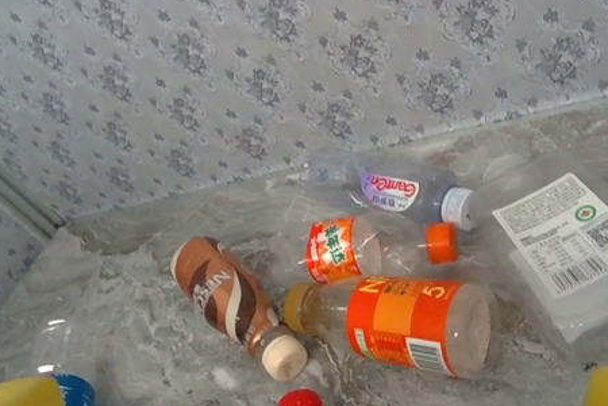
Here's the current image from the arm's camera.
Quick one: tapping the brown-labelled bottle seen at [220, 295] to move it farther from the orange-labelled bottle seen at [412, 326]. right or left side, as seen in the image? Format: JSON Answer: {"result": "right"}
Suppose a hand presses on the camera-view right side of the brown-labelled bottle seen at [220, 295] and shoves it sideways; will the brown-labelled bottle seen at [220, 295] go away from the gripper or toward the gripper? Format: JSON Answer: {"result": "away from the gripper"}
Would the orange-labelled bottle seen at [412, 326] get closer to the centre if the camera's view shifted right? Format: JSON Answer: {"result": "yes"}
